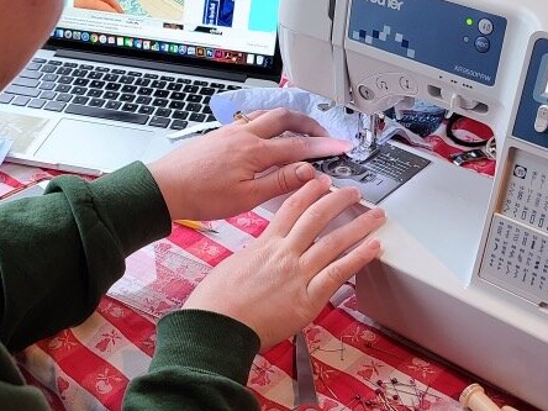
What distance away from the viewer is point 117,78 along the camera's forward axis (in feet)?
4.50

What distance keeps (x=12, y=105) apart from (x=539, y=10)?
79 centimetres

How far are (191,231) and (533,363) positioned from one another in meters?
0.41

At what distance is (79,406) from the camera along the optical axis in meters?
0.90

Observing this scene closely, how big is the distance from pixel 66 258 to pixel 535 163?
0.45 metres

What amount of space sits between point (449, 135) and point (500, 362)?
16.7 inches

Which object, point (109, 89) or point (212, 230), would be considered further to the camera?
point (109, 89)

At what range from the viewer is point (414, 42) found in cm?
89

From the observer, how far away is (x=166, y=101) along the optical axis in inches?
52.2

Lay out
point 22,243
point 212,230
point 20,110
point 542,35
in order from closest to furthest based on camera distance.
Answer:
point 542,35 < point 22,243 < point 212,230 < point 20,110

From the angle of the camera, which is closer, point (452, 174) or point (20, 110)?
point (452, 174)

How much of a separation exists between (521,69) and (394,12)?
14cm

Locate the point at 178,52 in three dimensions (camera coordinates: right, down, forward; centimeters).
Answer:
(-14, -22, 136)

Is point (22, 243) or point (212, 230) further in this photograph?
point (212, 230)

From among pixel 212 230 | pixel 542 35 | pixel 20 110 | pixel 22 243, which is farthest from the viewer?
pixel 20 110

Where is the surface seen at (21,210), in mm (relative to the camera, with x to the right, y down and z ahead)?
(-255, 5, 960)

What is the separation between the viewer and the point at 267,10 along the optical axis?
132 cm

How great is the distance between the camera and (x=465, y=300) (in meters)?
0.89

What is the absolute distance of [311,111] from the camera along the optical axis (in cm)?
115

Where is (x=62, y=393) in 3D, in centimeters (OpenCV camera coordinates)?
(-20, 18, 92)

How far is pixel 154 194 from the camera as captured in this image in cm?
100

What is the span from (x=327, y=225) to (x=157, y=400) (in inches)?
12.1

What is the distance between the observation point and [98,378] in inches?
35.8
